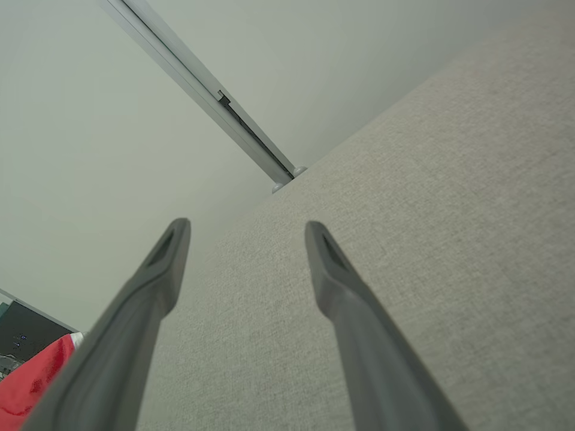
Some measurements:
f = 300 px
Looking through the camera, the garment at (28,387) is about 365 millimeters away.
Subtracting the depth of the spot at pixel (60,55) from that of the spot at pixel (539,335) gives -387 millimeters.
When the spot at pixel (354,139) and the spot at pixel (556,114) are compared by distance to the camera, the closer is the spot at pixel (556,114).
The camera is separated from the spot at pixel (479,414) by 144 millimeters.
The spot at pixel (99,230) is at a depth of 784 millimeters.
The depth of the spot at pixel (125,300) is 68 millimeters.
